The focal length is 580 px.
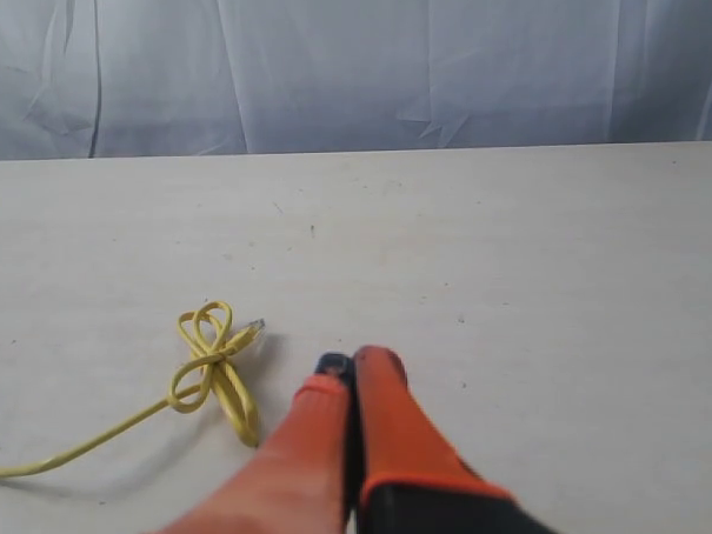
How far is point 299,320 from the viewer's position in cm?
42.9

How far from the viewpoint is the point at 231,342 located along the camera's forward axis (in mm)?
381

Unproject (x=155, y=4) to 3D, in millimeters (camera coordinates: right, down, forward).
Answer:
(-238, -313, 683)

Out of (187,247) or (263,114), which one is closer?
(187,247)

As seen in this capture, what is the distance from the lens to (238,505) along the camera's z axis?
0.223 ft

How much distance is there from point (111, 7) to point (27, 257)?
346 millimetres

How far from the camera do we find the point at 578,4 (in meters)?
0.634

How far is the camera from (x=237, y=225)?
552 millimetres

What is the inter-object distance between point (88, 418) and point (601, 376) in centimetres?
31.8

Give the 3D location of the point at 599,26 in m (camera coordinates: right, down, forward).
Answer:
(0.274, -0.271, 0.646)

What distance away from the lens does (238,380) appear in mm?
341

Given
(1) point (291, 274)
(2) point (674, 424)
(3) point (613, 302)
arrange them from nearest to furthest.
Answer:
1. (2) point (674, 424)
2. (3) point (613, 302)
3. (1) point (291, 274)

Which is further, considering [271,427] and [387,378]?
[271,427]

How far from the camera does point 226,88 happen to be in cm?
73.6

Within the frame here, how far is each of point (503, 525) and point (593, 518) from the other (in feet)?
0.879

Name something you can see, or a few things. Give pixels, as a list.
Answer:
- free clear plug [255, 327]
- yellow ethernet cable [213, 362]

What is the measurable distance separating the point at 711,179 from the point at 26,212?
689mm

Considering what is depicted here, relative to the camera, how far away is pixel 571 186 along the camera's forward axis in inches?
22.81
